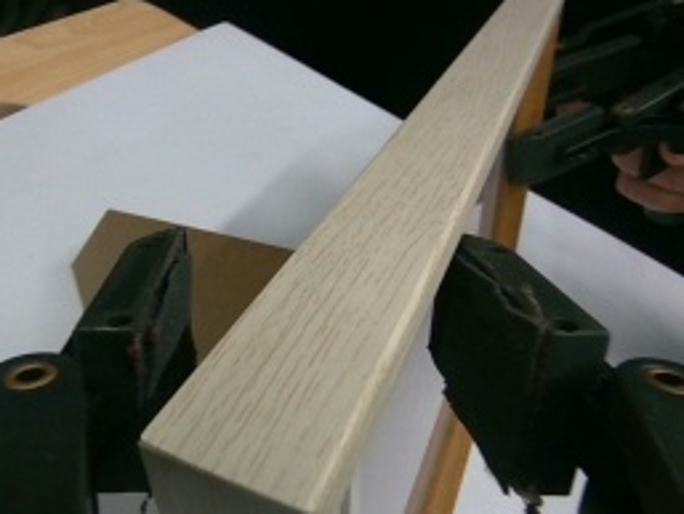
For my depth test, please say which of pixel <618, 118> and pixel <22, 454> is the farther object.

Pixel <618, 118>.

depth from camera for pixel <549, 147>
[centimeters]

About 25.3 centimetres.

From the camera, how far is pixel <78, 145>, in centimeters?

About 34.7 centimetres.

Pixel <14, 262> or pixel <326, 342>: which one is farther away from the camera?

Pixel <14, 262>.

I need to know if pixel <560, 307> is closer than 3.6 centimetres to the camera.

No.

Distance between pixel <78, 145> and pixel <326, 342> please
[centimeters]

About 32.9 centimetres.

